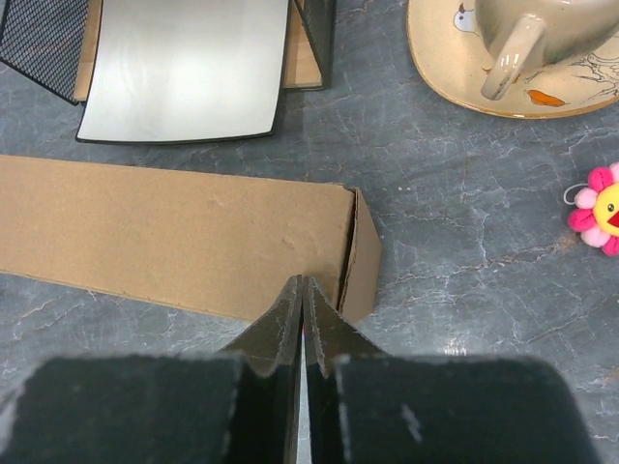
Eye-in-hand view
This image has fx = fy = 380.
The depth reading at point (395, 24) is 354 mm.
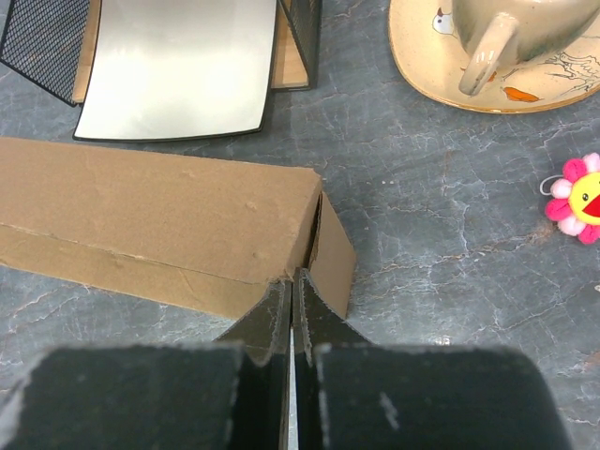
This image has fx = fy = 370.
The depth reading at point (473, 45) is 281 mm.
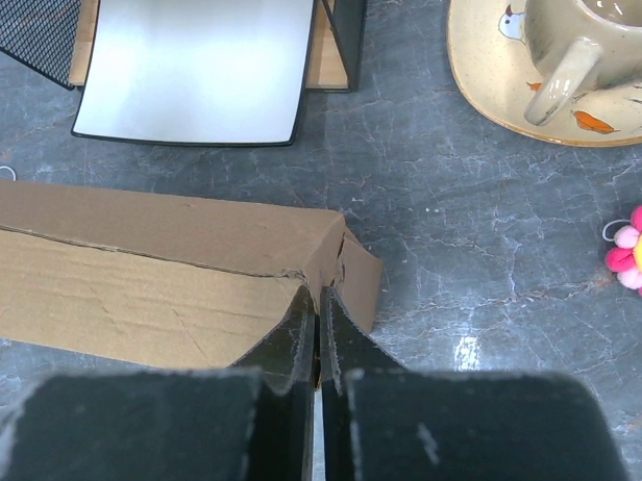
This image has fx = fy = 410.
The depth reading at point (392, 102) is 342 mm.
